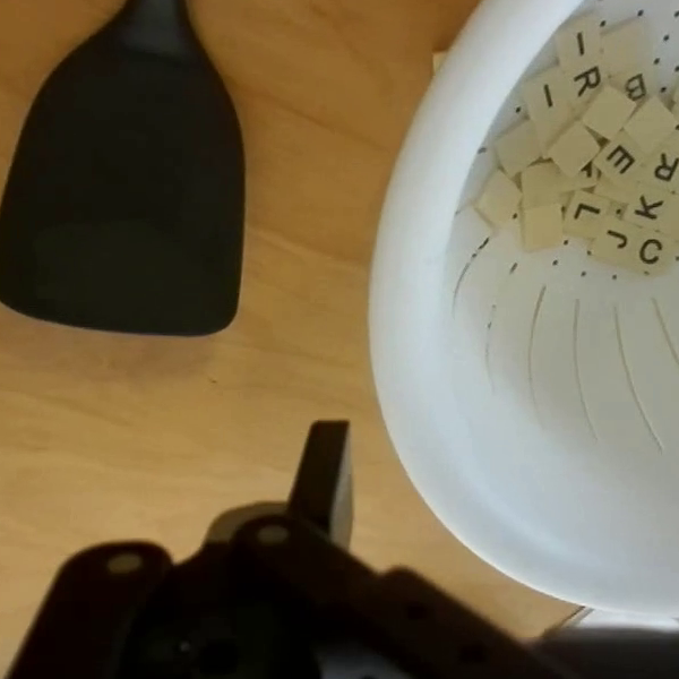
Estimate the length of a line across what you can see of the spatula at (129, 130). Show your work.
Actual size ≈ 8.0 cm
Edges: (24, 124), (241, 137)
Apparent size = √((241 − 24)² + (137 − 124)²) = 217 px
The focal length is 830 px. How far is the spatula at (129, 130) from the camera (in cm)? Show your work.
Distance from the camera = focal length × actual size / apparent size = 830 × 8.0 / 217 = 30.6 cm
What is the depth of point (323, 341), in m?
0.405
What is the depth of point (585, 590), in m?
0.300
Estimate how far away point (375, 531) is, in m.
0.469
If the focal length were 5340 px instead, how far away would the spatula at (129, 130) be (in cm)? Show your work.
Distance from the camera = focal length × actual size / apparent size = 5340 × 8.0 / 217 = 196.9 cm
